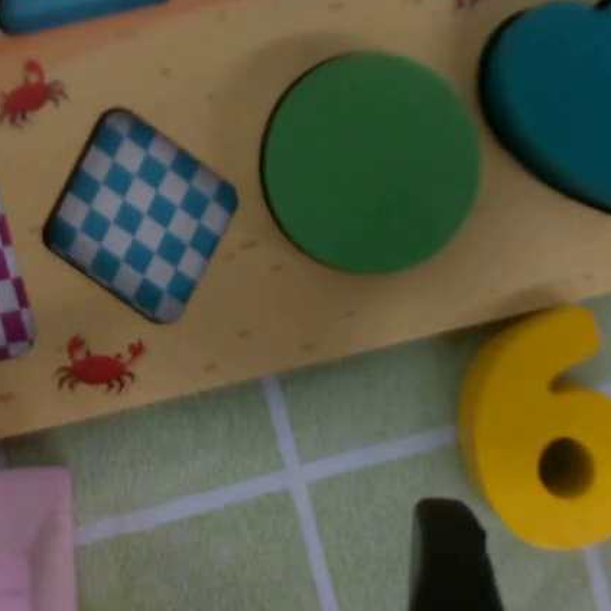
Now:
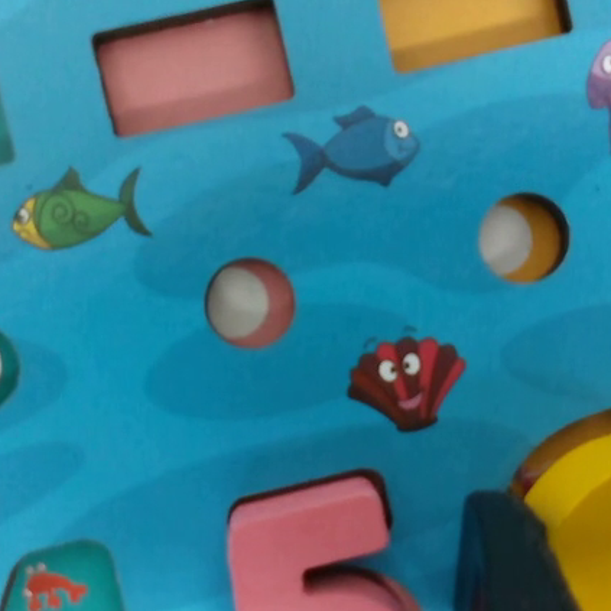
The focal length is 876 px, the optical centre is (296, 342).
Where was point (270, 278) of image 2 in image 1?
out of view
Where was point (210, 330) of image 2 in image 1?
out of view
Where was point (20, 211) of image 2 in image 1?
out of view
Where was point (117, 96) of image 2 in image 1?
out of view
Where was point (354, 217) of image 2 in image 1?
out of view
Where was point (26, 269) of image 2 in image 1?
out of view
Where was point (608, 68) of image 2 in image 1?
out of view
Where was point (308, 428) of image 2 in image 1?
out of view
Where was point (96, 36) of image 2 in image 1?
out of view
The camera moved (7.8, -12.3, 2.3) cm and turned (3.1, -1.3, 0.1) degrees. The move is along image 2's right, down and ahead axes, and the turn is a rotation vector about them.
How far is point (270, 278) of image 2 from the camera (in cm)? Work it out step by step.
Match in image 1: out of view, so can't triangulate
Depth ≈ 13.0 cm
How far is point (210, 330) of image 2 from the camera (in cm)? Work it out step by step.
Match in image 1: out of view, so can't triangulate
Depth ≈ 12.8 cm
